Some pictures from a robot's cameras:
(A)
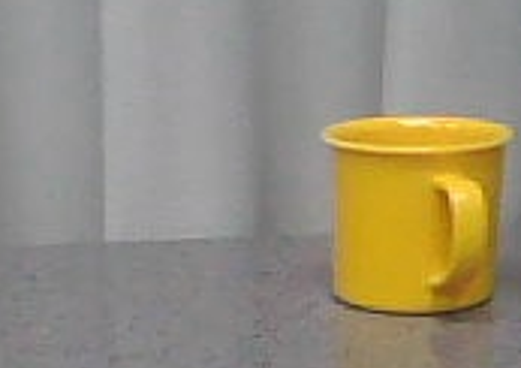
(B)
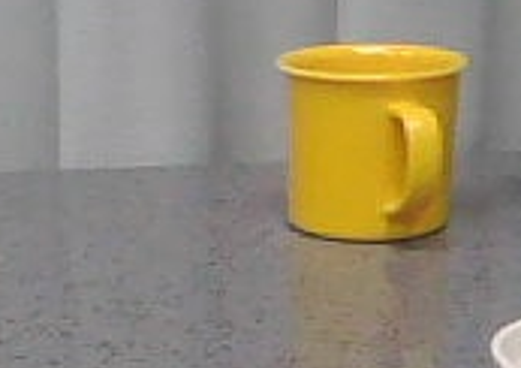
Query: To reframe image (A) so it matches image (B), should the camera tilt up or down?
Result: down
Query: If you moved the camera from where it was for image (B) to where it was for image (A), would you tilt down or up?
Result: up
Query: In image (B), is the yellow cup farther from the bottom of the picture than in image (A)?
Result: yes
